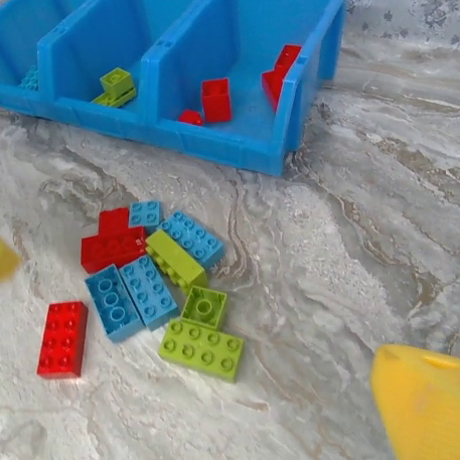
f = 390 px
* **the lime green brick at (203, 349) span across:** 33mm.
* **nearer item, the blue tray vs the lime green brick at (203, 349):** The lime green brick.
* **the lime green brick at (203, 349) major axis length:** 63mm.
